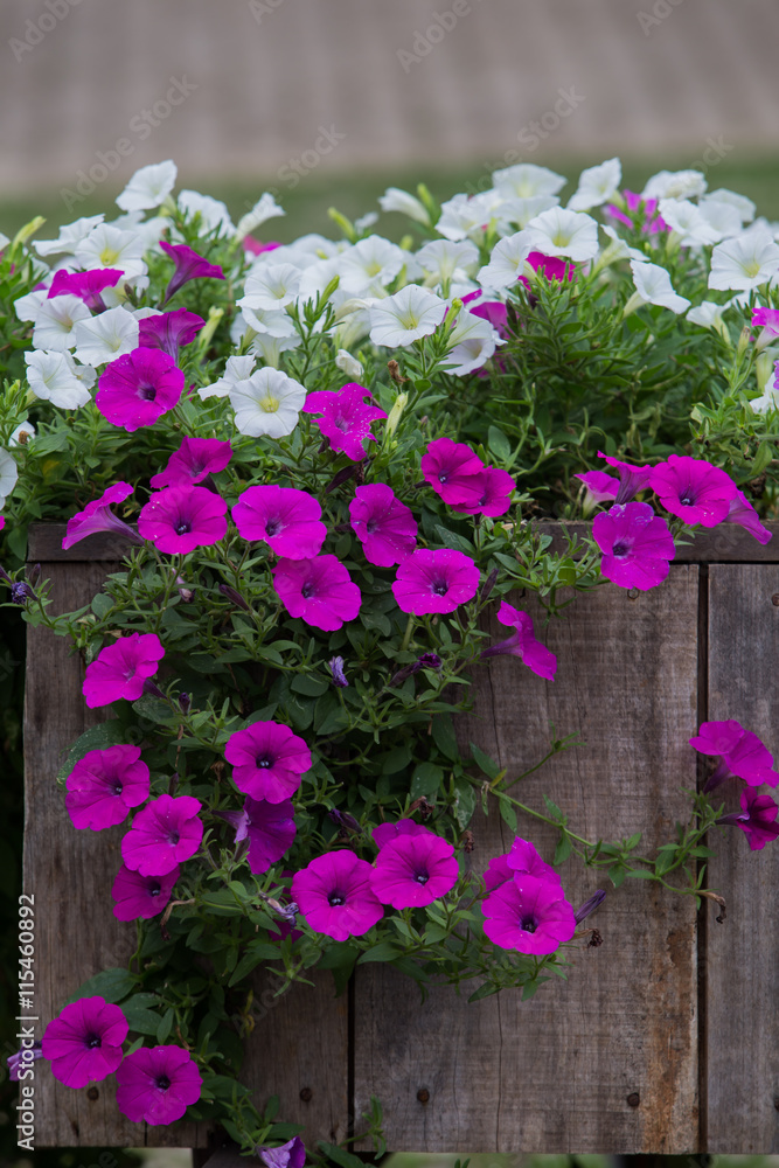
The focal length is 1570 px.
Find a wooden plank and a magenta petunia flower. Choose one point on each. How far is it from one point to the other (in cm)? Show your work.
Wooden plank: pixel (104, 940), depth ≈ 105.7 cm
Magenta petunia flower: pixel (85, 1042), depth ≈ 98.7 cm
Difference across the image ≈ 4.8 cm
Depth difference = 105.7 - 98.7 = 7.0 cm
Straight-line distance = √(difference across the image² + depth difference²) = √(4.8² + 7.0²) = 8.5 cm
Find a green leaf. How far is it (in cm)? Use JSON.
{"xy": [106, 986], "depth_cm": 103.1}
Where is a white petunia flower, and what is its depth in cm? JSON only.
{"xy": [268, 403], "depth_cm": 100.2}
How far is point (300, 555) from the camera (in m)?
0.950
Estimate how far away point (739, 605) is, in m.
1.054
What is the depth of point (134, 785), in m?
0.975
